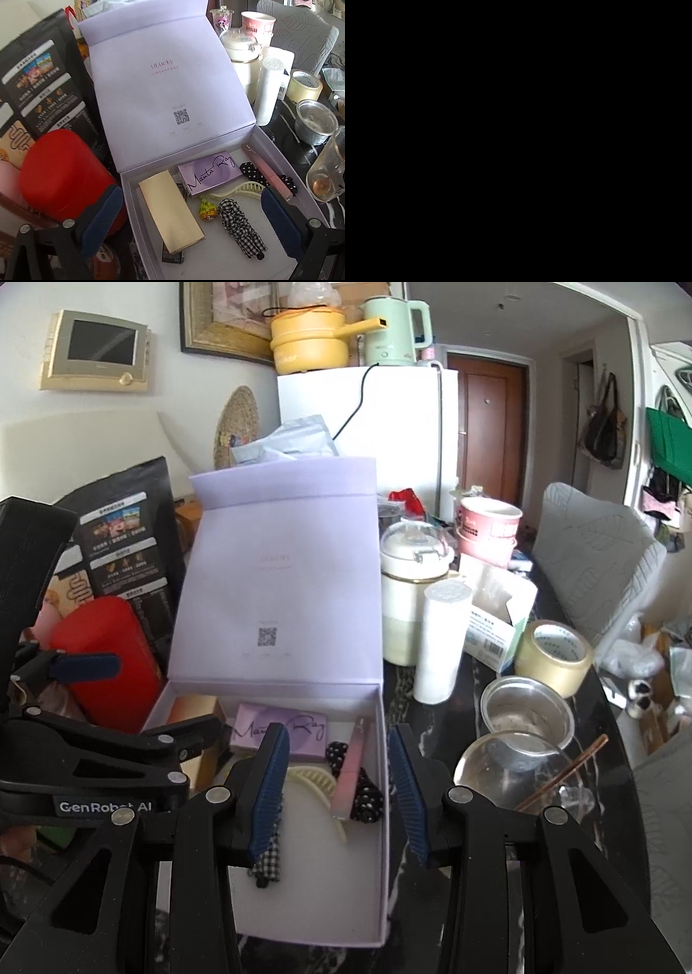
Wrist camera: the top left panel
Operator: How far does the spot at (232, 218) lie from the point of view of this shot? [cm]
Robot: 20.3 cm.
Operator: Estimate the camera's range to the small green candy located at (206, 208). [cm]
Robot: 22.0 cm.
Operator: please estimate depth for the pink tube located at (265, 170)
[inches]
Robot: 8.7 in.
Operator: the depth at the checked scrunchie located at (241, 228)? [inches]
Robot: 7.7 in.
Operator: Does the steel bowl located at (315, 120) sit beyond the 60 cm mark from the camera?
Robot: No.
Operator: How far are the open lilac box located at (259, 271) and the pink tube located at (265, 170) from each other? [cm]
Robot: 14.9 cm.
